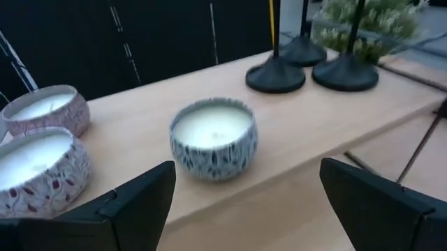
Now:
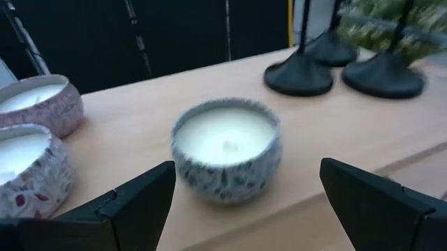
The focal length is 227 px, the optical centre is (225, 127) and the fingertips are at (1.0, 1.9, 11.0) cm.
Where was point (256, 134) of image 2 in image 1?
[237, 125]
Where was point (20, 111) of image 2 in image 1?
[41, 117]
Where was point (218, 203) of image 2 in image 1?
[211, 181]
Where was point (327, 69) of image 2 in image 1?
[298, 69]
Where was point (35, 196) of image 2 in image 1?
[66, 182]
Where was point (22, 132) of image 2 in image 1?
[48, 133]
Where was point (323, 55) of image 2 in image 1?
[296, 57]
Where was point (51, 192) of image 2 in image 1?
[77, 178]
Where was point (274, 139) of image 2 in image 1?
[251, 126]
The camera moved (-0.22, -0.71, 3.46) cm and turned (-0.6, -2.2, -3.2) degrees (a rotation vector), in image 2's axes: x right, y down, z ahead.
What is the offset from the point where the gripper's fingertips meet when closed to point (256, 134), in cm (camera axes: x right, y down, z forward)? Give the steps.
Match in image 1: (237, 125)
Lens distortion: small, but the shift is too small to rely on once the turn is undone
Depth by eye ≈ 13.2 cm
Right of the camera = (x - centre x) · depth / focal length = (256 - 225) · 13.2 / 227 = 1.8 cm
Down from the camera = (y - centre y) · depth / focal length = (134 - 127) · 13.2 / 227 = 0.4 cm
Offset = (right, down, depth) - fingertips = (1.8, 0.4, 13.2) - (1.0, 1.9, 11.0) = (0.8, -1.5, 2.2) cm
Between the fingers? no
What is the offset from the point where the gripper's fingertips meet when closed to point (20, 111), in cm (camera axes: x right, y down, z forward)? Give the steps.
Match in image 1: (41, 117)
Lens distortion: small
With the camera's turn undone = (41, 117) rotated by (0.6, 2.2, 3.2) degrees = (56, 105)
Disparity in x = 56 - 20 = 36 px
Pixels from centre = 56 - 225 = -169 px
Depth = (focal length · move right - pixels from centre · move ahead) / disparity = (227 · (-0.22) - (-169) · 3.46) / 36 = (-49.94 - (-584.74)) / 36 = 534.8 / 36 = 14.9 cm
Right of the camera ≈ -13.6 cm
Down from the camera ≈ -1.1 cm
Offset = (right, down, depth) - fingertips = (-13.6, -1.1, 14.9) - (1.0, 1.9, 11.0) = (-14.6, -3.0, 3.9) cm
Between the fingers? no
